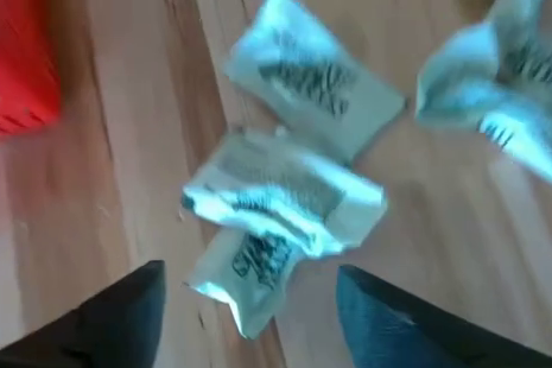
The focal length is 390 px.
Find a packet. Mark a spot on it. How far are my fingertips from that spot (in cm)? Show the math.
Where the fingertips would meet: pixel (258, 285), depth: about 11.0 cm
Packet: pixel (289, 64), depth: about 13.7 cm
Ahead = object depth - fingertip depth = 13.7 - 11.0 = 2.7 cm
Right of the fingertips: about 1.4 cm
Down from the fingertips: about -7.4 cm
Total distance = sqrt(ahead^2 + right^2 + down^2) = sqrt(2.7^2 + 1.4^2 + (-7.4)^2) = 8.0 cm
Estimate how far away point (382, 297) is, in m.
0.087
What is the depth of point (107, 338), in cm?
6.7
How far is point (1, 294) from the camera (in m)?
0.142
